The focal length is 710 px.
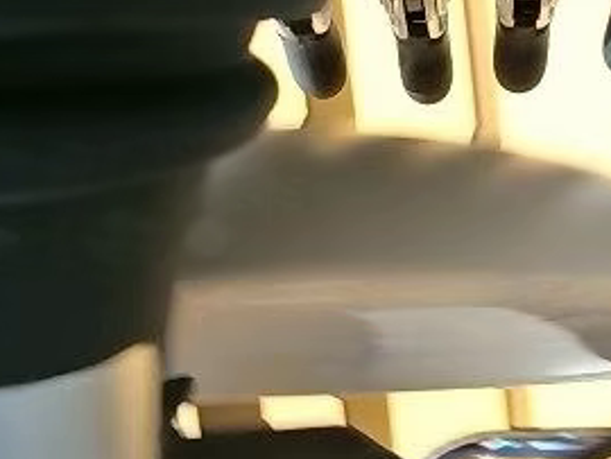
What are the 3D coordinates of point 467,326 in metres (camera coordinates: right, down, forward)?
(0.027, 0.016, 0.119)

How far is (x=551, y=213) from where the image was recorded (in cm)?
10.1

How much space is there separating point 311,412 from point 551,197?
0.453 feet

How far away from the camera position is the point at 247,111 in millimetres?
63

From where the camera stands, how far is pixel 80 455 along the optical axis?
0.07 metres

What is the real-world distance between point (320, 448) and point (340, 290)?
0.162 feet

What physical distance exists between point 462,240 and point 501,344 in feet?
0.12

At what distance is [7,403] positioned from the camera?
68 mm

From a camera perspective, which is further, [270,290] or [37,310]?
[270,290]

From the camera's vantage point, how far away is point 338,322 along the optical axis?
0.359 ft

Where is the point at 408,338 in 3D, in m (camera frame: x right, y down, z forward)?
(0.018, 0.019, 0.125)

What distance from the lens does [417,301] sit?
9.6 centimetres

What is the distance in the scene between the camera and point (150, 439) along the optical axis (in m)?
0.08

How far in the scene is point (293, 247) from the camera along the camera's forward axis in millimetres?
96

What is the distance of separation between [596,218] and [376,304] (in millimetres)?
35

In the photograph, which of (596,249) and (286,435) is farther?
(286,435)
